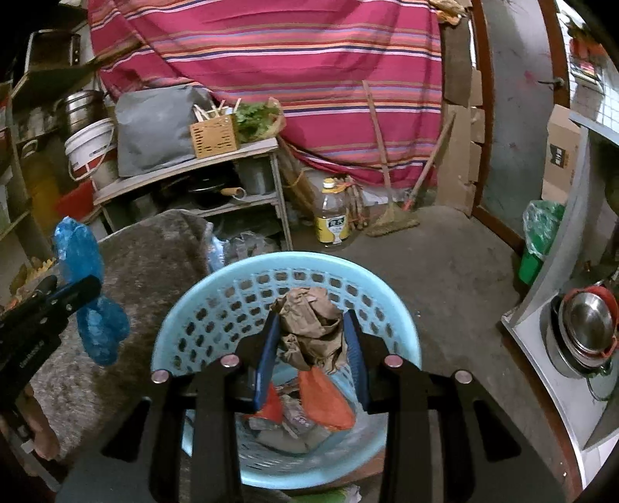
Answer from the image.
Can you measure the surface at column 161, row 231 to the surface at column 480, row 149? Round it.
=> 154 centimetres
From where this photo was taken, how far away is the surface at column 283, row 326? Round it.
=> 11 centimetres
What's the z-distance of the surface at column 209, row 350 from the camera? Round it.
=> 26 centimetres
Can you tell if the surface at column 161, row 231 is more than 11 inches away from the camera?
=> yes
